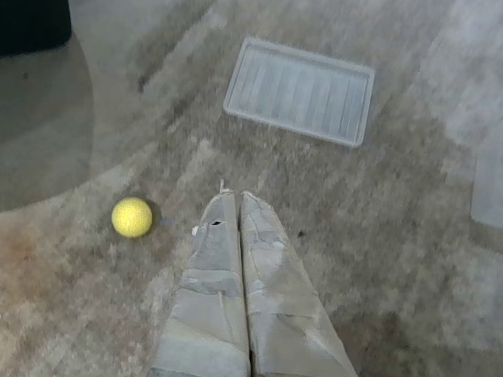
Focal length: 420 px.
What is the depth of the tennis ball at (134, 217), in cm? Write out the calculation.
Actual span ≈ 6.6 cm
Edge pixels: (111, 217), (152, 217)
Span in the image = 152 - 111 = 41 px
Distance from the camera = focal length × actual span / span in the image = 420 × 6.6 / 41 = 67.6 cm
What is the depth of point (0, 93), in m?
0.811
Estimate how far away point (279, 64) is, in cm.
84.7
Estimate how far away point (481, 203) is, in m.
0.758
